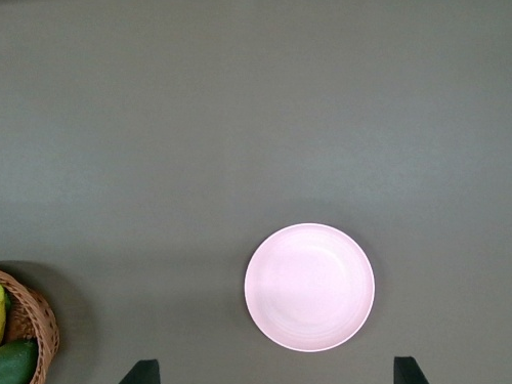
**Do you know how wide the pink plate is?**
~19.7 cm.

